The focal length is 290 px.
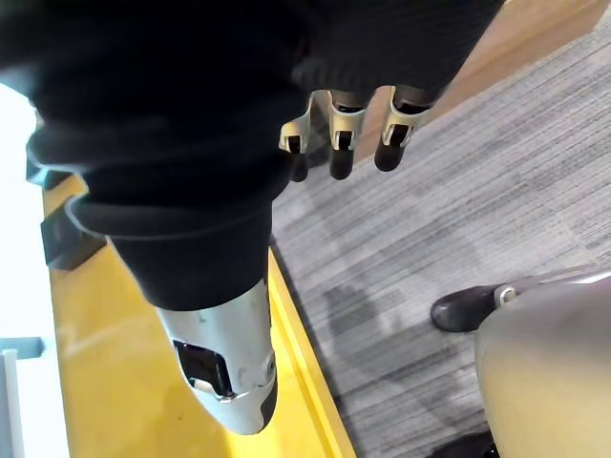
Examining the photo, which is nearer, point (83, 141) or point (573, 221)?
point (83, 141)

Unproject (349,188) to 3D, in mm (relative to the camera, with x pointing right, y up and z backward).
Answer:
(117, 114, -644)

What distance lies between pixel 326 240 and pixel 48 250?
559mm

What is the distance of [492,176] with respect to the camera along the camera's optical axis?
0.539 meters

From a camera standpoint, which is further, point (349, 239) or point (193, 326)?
point (349, 239)

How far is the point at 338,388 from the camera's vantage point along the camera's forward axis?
0.561 m

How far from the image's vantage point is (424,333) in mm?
526

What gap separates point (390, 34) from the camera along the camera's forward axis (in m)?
0.063

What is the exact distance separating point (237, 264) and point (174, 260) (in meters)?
0.017

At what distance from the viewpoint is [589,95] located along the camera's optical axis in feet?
1.652

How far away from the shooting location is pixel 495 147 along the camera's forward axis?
54.6 centimetres

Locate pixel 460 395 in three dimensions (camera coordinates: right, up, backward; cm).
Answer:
(27.6, -26.4, -48.5)

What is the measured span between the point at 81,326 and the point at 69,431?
0.597 feet

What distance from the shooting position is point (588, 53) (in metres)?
0.517

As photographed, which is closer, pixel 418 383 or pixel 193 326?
pixel 193 326

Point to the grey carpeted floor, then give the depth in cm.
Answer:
[458,220], 54.4 cm

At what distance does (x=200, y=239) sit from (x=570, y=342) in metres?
0.180

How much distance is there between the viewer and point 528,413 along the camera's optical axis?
14.1 cm
